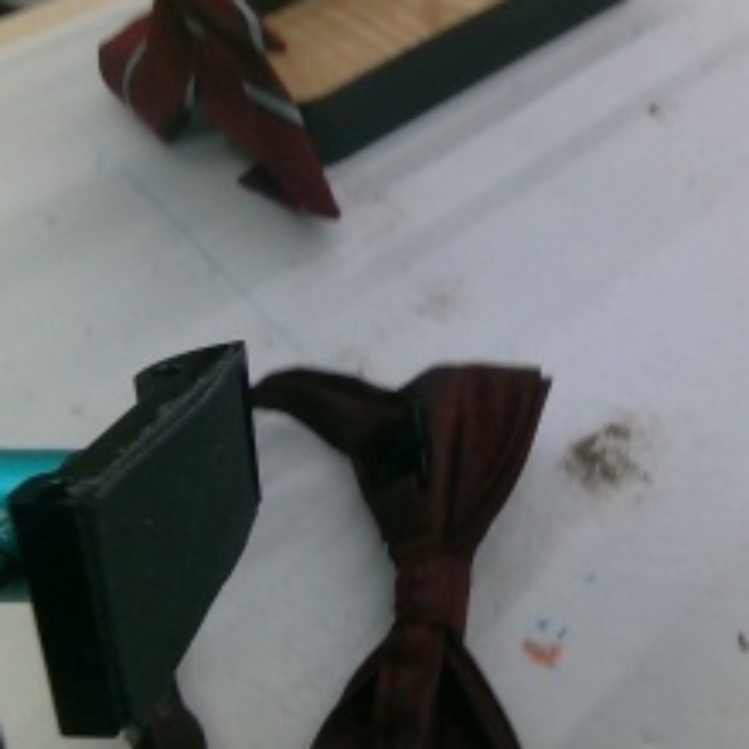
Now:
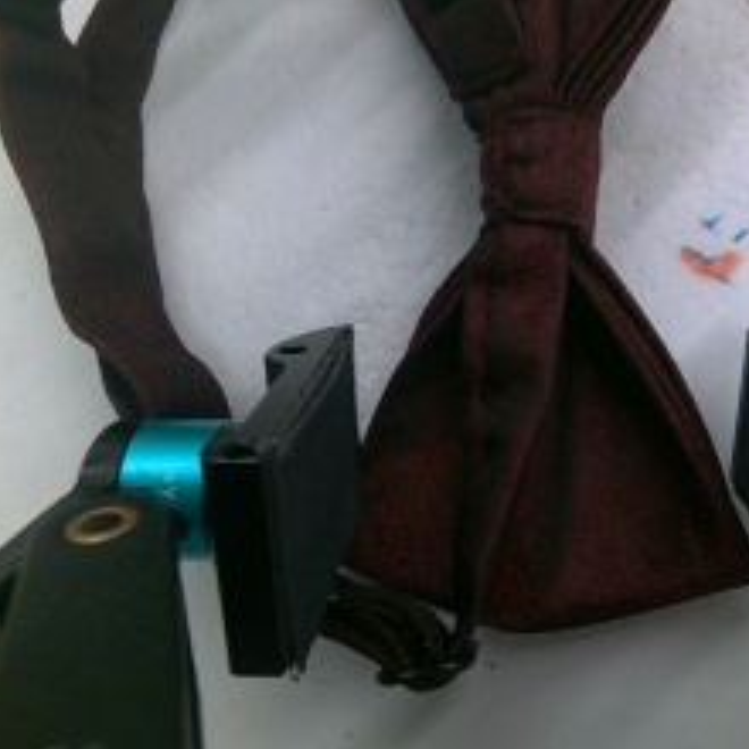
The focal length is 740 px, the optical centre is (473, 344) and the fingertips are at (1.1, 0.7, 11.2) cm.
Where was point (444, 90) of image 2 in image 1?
[378, 530]
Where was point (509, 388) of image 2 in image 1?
[400, 735]
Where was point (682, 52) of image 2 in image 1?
[528, 512]
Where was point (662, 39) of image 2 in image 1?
[515, 503]
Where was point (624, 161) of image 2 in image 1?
[489, 581]
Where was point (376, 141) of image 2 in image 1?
[331, 562]
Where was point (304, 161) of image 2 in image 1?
[284, 574]
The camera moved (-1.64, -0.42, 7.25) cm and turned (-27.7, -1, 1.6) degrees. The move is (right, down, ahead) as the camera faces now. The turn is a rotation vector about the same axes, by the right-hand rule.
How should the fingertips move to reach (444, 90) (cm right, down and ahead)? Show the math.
Same point in image 1: (378, 530)
Lens distortion: small
With the camera's turn undone = (378, 530) rotated by (27.7, 1, -1.6) degrees = (392, 168)
Parallax in y = 168 - 90 = 78 px
Pixels from centre = 168 - 344 = -176 px
Depth = (focal length × move down - pixels from centre × move ahead) / parallax = (740 × (-0.42) - (-176) × 7.25) / 78 = (-310.8 - (-1276)) / 78 = 965.2 / 78 = 12.4 cm
Right of the camera = (x - centre x) × depth / focal length = (444 - 473) × 12.4 / 740 = -0.5 cm
Down from the camera = (y - centre y) × depth / focal length = (90 - 344) × 12.4 / 740 = -4.3 cm
Offset = (right, down, depth) - fingertips = (-0.5, -4.3, 12.4) - (1.1, 0.7, 11.2) = (-1.6, -5.0, 1.2) cm
If I closed now, would that point be between the fingertips? no
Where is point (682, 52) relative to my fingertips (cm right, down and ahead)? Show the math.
Same point in image 1: (528, 512)
Lens distortion: small
With the camera's turn undone = (528, 512) rotated by (27.7, 1, -1.6) degrees = (541, 145)
Parallax in x = 541 - 682 = -141 px
Pixels from centre = 541 - 473 = 68 px
Depth = (focal length × move right - pixels from centre × move ahead) / parallax = (740 × (-1.64) - 68 × 7.25) / (-141) = (-1213.6 - 493) / (-141) = -1706.6 / (-141) = 12.1 cm
Right of the camera = (x - centre x) × depth / focal length = (682 - 473) × 12.1 / 740 = 3.4 cm
Down from the camera = (y - centre y) × depth / focal length = (52 - 344) × 12.1 / 740 = -4.8 cm
Offset = (right, down, depth) - fingertips = (3.4, -4.8, 12.1) - (1.1, 0.7, 11.2) = (2.3, -5.5, 0.9) cm
If I closed now, would that point be between the fingertips? no
